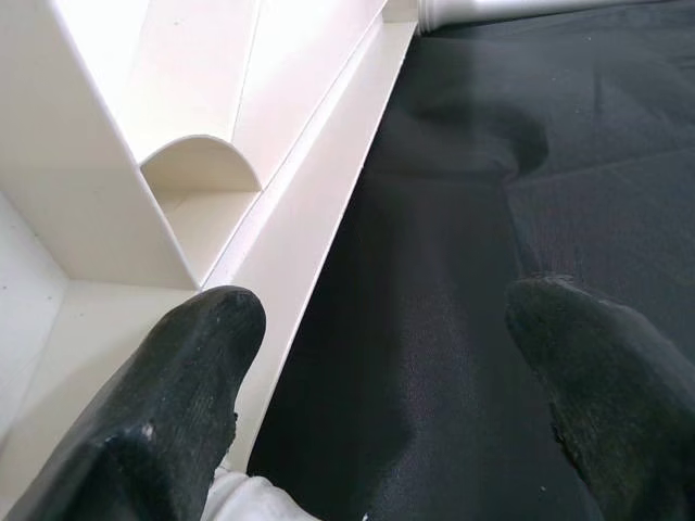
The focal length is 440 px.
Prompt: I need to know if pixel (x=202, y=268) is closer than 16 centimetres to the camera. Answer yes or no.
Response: yes

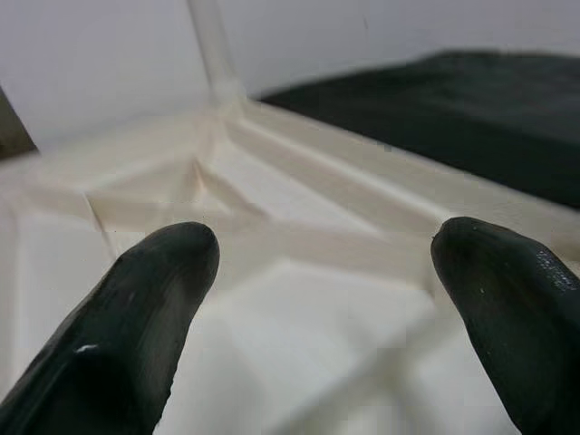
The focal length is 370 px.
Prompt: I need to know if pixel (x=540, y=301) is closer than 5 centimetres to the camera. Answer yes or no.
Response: no

